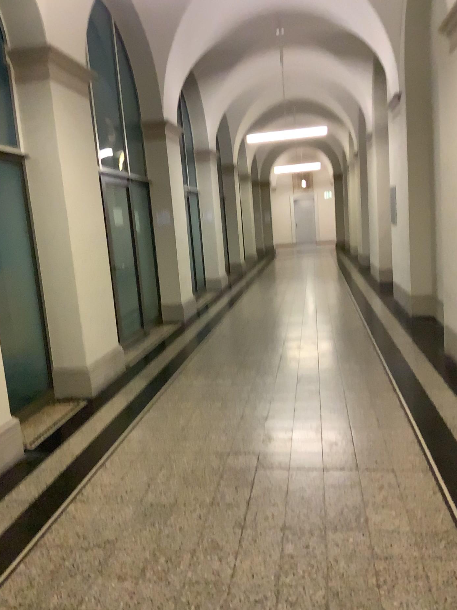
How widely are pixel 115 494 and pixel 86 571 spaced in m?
0.65

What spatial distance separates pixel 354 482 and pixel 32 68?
4086 mm

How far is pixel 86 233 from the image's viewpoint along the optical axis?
4.93 meters

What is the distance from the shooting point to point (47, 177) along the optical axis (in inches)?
179

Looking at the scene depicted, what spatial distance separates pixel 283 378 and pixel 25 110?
3.27 metres

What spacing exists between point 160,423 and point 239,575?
6.08ft

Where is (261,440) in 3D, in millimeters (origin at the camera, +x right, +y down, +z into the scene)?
(221, 918, 3565)

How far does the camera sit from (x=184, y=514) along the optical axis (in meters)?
2.74

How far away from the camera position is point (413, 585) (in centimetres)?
212

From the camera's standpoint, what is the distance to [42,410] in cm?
445

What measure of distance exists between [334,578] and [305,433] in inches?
57.4

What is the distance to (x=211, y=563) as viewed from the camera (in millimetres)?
2341

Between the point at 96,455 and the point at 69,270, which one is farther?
the point at 69,270

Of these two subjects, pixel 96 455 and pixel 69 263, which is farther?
pixel 69 263

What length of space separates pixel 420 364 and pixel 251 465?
2233mm

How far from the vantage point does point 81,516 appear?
2799 mm

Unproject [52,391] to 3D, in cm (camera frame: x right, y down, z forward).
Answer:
(-162, 79, 481)

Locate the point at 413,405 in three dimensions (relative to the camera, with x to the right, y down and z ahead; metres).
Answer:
(1.38, 0.75, 3.91)

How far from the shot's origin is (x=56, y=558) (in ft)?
8.07

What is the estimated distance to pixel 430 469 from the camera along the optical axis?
9.82ft
